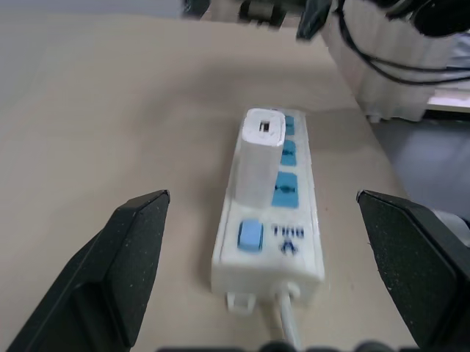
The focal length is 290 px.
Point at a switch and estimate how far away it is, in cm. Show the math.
Location: (250, 234)
Edges: (248, 252), (252, 219)
Span in pixels = √((252 − 248)² + (252 − 219)²) = 33 px
True span ≈ 1.8 cm
Distance from the camera = focal length × true span / span in pixels = 290 × 1.8 / 33 = 15.8 cm
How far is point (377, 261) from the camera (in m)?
0.090
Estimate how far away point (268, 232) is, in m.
0.158
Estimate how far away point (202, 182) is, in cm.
22.5
